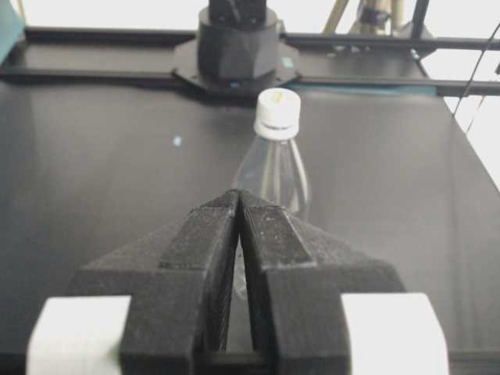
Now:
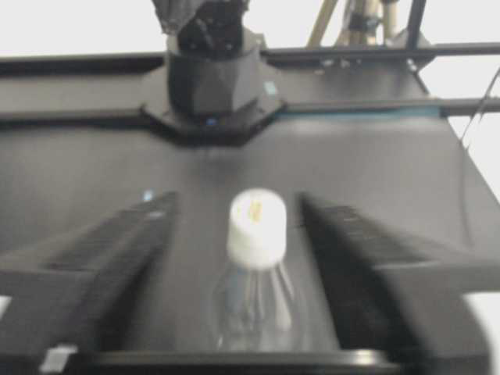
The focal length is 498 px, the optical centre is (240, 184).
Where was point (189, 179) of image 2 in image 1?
[213, 130]
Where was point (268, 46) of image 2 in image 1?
[287, 30]
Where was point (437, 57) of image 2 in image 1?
[438, 49]
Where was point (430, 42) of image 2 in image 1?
[433, 35]
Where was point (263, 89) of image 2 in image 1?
[281, 63]
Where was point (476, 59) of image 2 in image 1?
[473, 53]
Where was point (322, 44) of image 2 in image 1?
[335, 31]
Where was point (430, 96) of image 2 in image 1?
[428, 78]
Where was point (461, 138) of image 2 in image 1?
[453, 113]
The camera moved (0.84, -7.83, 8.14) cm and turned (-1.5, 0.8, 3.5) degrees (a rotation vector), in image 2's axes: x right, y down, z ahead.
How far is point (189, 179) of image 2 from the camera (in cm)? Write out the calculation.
In image 1: (213, 130)
Lens distortion: small
Without the rotation = (213, 130) rotated by (1.5, -0.8, -3.5) degrees = (202, 119)
Shift in y = 119 − 179 = -60 px
Pixels from centre = 119 − 184 = -65 px
Depth = (focal length × move down − pixels from centre × move ahead) / shift = (498 × (-7.83) − (-65) × 8.14) / (-60) = (-3899.34 − (-529.1)) / (-60) = -3370.24 / (-60) = 56.2 cm
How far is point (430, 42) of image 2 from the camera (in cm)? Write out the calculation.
In image 1: (433, 35)
Lens distortion: small
Without the rotation = (433, 35) rotated by (1.5, -0.8, -3.5) degrees = (417, 10)
Shift in y = 10 − 42 = -32 px
Pixels from centre = 10 − 184 = -174 px
Depth = (focal length × move down − pixels from centre × move ahead) / shift = (498 × (-7.83) − (-174) × 8.14) / (-32) = (-3899.34 − (-1416.36)) / (-32) = -2482.98 / (-32) = 77.6 cm
